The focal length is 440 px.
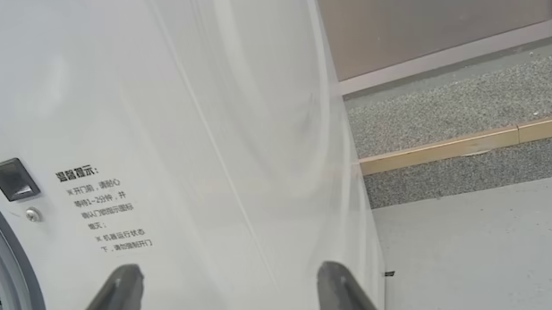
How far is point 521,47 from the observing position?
99.2 cm

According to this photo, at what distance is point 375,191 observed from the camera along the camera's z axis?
867mm

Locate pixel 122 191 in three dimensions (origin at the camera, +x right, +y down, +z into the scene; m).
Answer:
(-0.067, 0.016, 0.185)

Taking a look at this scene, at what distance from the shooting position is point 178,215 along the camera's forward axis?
188 millimetres

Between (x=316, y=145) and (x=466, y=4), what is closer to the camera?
(x=316, y=145)

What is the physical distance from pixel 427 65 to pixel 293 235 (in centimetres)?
82.1

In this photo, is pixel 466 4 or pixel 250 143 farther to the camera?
pixel 466 4

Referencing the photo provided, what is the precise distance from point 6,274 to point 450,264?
2.114ft

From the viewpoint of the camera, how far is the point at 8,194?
222 mm

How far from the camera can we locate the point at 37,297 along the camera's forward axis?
0.271 m

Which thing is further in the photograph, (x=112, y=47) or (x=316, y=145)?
(x=316, y=145)

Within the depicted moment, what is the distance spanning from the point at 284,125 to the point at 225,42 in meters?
0.097

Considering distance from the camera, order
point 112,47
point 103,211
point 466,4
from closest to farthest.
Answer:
point 112,47 → point 103,211 → point 466,4

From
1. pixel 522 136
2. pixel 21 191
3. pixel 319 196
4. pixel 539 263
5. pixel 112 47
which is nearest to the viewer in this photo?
pixel 112 47

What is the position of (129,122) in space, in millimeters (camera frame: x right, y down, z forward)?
(-58, -12, 170)

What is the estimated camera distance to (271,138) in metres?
0.305

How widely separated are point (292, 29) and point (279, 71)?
77 millimetres

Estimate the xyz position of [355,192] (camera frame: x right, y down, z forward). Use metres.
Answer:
(0.097, 0.049, 0.566)

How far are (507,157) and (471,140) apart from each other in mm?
74

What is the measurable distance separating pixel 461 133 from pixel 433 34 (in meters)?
0.316

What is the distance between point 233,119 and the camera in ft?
0.825

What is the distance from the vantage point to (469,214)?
0.805 meters

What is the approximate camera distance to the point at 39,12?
154 millimetres
